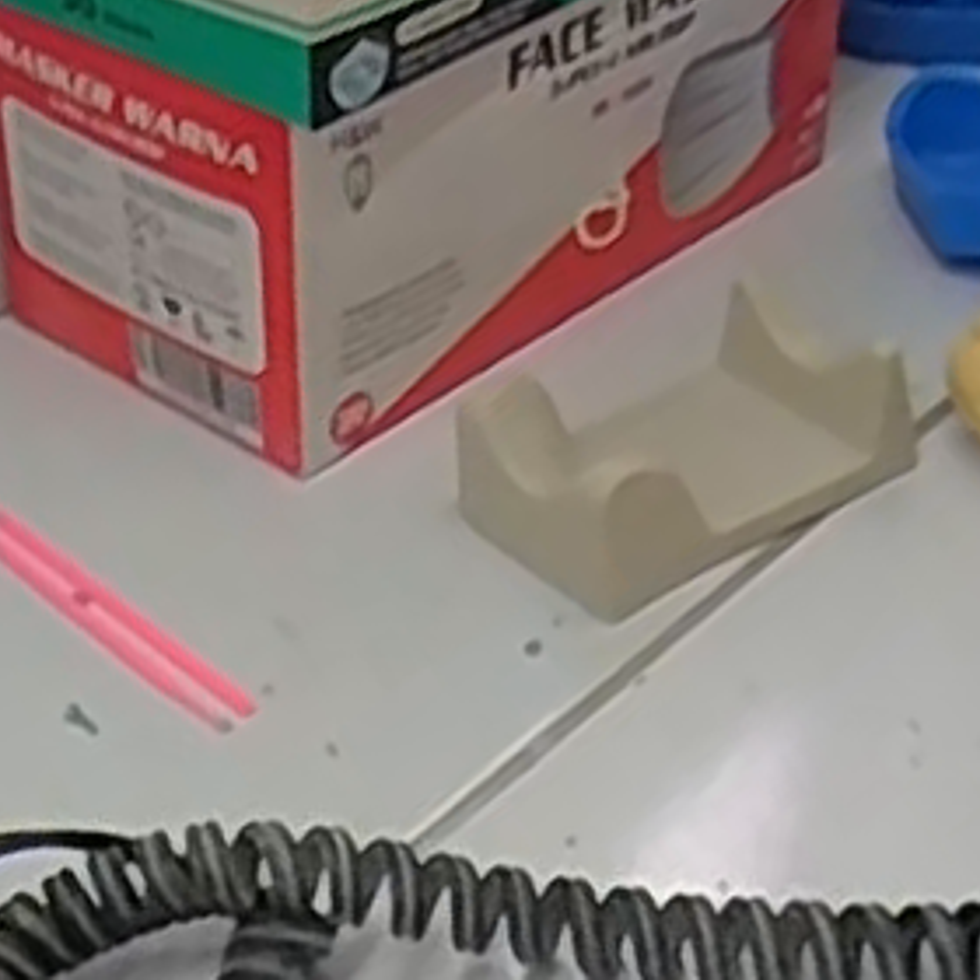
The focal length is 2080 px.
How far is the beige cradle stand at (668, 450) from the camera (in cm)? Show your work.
Opposite edges: (501, 549), (896, 350)
Actual size ~ 9.3 cm
Size in pixels = sqrt((896 - 501)**2 + (549 - 350)**2) = 442 px
Distance from the camera = focal length * actual size / size in pixels = 2080 * 9.3 / 442 = 43.8 cm
